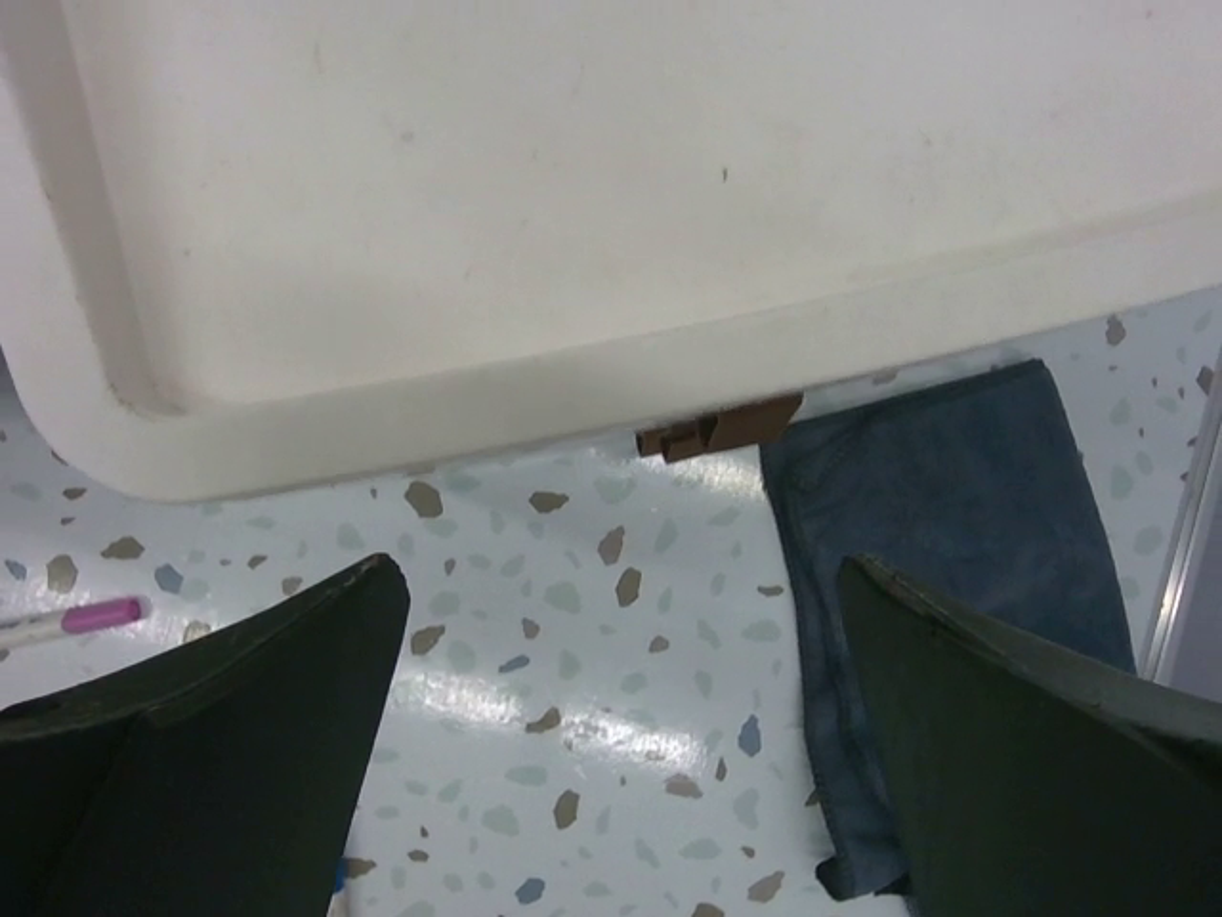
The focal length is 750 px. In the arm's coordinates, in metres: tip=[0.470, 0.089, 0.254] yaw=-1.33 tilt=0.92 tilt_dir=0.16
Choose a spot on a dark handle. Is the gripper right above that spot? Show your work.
Dark handle: at (716, 430)
Going straight down, the gripper lands at: (576, 524)
Offset right in the image ≈ 0.028 m
Offset up in the image ≈ 0.029 m
Image right, in the arm's axes = (cos(yaw), sin(yaw)) = (cos(-1.33), sin(-1.33)) = (0.238, -0.971)
Image up, in the arm's axes = (-sin(yaw), cos(yaw)) = (0.971, 0.238)
Move = offset right × image right + offset up × image up = 0.028 × (0.238, -0.971) + 0.029 × (0.971, 0.238) = (0.035, -0.020) m
Goal = tip + move = (0.470, 0.089) + (0.035, -0.020) = (0.505, 0.069) m
Length of the move = √(0.035² + (-0.020)²) = 0.040 m
Lined up (within 0.02 m)? 0.040 ≥ 0.02, so no
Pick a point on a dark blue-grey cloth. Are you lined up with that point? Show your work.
Dark blue-grey cloth: at (955, 554)
Going straight down, the gripper lands at: (576, 524)
Offset right in the image ≈ 0.192 m
Offset up in the image ≈ -0.016 m
Image right, in the arm's axes = (cos(yaw), sin(yaw)) = (cos(-1.33), sin(-1.33)) = (0.238, -0.971)
Image up, in the arm's axes = (-sin(yaw), cos(yaw)) = (0.971, 0.238)
Move = offset right × image right + offset up × image up = 0.192 × (0.238, -0.971) + (-0.016) × (0.971, 0.238) = (0.030, -0.190) m
Goal = tip + move = (0.470, 0.089) + (0.030, -0.190) = (0.500, -0.101) m
Length of the move = √(0.030² + (-0.190)²) = 0.192 m
Lined up (within 0.02 m)? 0.192 ≥ 0.02, so no
